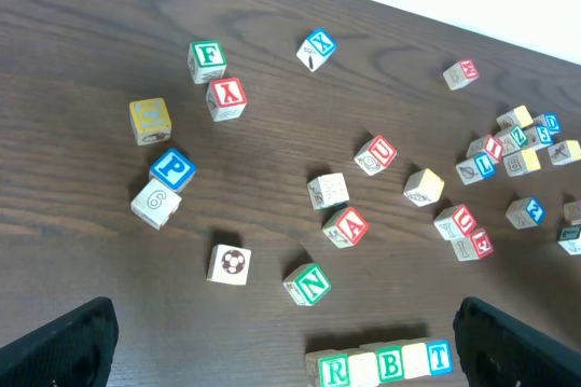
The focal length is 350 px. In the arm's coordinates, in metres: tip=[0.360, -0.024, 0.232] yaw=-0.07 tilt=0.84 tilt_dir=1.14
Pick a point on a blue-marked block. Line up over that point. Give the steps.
Blue-marked block: pixel (174, 170)
Going straight down, the gripper lands at: (180, 310)
Error right in the image ≈ -0.020 m
Error up in the image ≈ 0.117 m
Image right, in the arm's axes = (cos(yaw), sin(yaw)) = (cos(-0.07), sin(-0.07)) = (0.998, -0.070)
Image up, in the arm's axes = (-sin(yaw), cos(yaw)) = (0.070, 0.998)
Move = error right * image right + error up * image up = -0.020 * (0.998, -0.070) + 0.117 * (0.070, 0.998) = (-0.012, 0.118) m
Target = tip + move = (0.360, -0.024) + (-0.012, 0.118) = (0.348, 0.094) m
Distance to move = sqrt((-0.012)^2 + 0.118^2) = 0.119 m
Already lined up (within 0.02 m)? 0.119 >= 0.02, so no
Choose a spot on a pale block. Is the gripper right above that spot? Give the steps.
Pale block: pixel (423, 190)
Going straight down, the gripper lands at: (180, 310)
Error right in the image ≈ 0.256 m
Error up in the image ≈ 0.136 m
Image right, in the arm's axes = (cos(yaw), sin(yaw)) = (cos(-0.07), sin(-0.07)) = (0.998, -0.070)
Image up, in the arm's axes = (-sin(yaw), cos(yaw)) = (0.070, 0.998)
Move = error right * image right + error up * image up = 0.256 * (0.998, -0.070) + 0.136 * (0.070, 0.998) = (0.265, 0.118) m
Target = tip + move = (0.360, -0.024) + (0.265, 0.118) = (0.625, 0.094) m
Distance to move = sqrt(0.265^2 + 0.118^2) = 0.290 m
Lined up (within 0.02 m)? 0.290 >= 0.02, so no
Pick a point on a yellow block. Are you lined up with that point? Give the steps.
Yellow block: pixel (149, 114)
Going straight down, the gripper lands at: (180, 310)
Error right in the image ≈ -0.047 m
Error up in the image ≈ 0.166 m
Image right, in the arm's axes = (cos(yaw), sin(yaw)) = (cos(-0.07), sin(-0.07)) = (0.998, -0.070)
Image up, in the arm's axes = (-sin(yaw), cos(yaw)) = (0.070, 0.998)
Move = error right * image right + error up * image up = -0.047 * (0.998, -0.070) + 0.166 * (0.070, 0.998) = (-0.035, 0.169) m
Target = tip + move = (0.360, -0.024) + (-0.035, 0.169) = (0.325, 0.145) m
Distance to move = sqrt((-0.035)^2 + 0.169^2) = 0.173 m
Lined up (within 0.02 m)? 0.173 >= 0.02, so no
